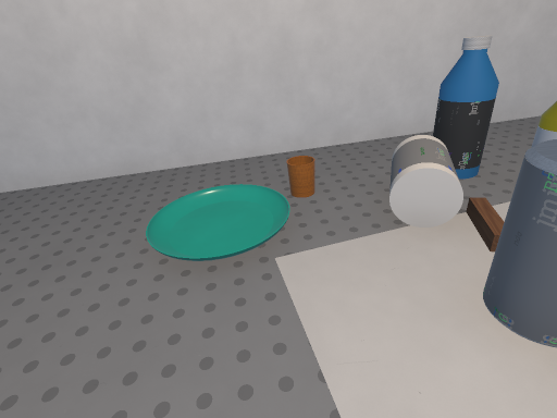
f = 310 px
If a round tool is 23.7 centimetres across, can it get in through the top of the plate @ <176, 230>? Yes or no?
no
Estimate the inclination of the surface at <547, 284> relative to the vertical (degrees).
0
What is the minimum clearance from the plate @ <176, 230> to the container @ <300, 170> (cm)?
2.7
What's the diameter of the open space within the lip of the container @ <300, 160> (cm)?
3.5
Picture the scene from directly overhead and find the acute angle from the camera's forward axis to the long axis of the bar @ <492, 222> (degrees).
16
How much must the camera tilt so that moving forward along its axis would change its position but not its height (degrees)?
29
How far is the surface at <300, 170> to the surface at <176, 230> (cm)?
17.3
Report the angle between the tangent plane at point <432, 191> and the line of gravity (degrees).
0
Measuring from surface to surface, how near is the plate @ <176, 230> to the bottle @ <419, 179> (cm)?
11.0
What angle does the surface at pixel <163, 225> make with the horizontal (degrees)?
30
